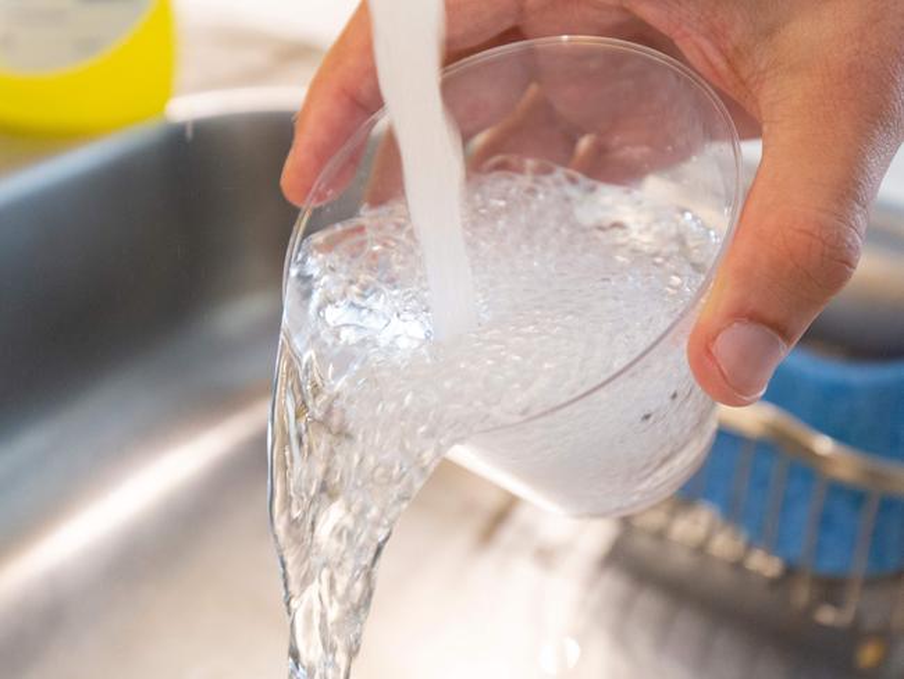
pixel column 342, row 92 further from lens than pixel column 537, row 363
Reply YES or NO.
Answer: YES.
Between the glass rim at column 545, row 43 and the clear drinking glass at column 604, row 145, how far is it? A rough figure will do.
Answer: roughly 2 cm
distance from pixel column 342, row 92 to pixel column 538, row 560? A rough figure will do.
Answer: Roughly 13 cm in a straight line.
Compare the depth of pixel column 538, row 560 and the glass rim at column 545, row 43; which is closer to the camera?
Answer: That's the glass rim at column 545, row 43.
